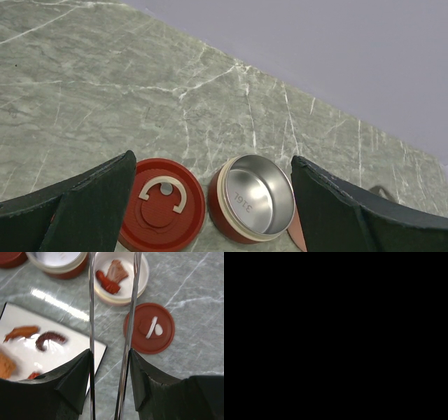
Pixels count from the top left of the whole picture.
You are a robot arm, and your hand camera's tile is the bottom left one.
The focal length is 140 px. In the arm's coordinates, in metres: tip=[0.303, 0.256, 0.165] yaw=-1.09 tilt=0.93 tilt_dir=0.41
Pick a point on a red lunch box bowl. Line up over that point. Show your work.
Red lunch box bowl: pixel (141, 283)
Going straight down, the gripper lands at: (106, 347)
Error right in the image ~ 0.070 m
Error up in the image ~ 0.127 m
Image right, in the arm's axes = (cos(yaw), sin(yaw)) = (cos(-1.09), sin(-1.09)) = (0.462, -0.887)
Image up, in the arm's axes = (-sin(yaw), cos(yaw)) = (0.887, 0.462)
Move = error right * image right + error up * image up = 0.070 * (0.462, -0.887) + 0.127 * (0.887, 0.462) = (0.145, -0.003) m
Target = tip + move = (0.303, 0.256) + (0.145, -0.003) = (0.448, 0.253) m
Distance to move = sqrt(0.145**2 + (-0.003)**2) = 0.145 m
Lined up before the move (within 0.02 m)? 0.145 >= 0.02, so no
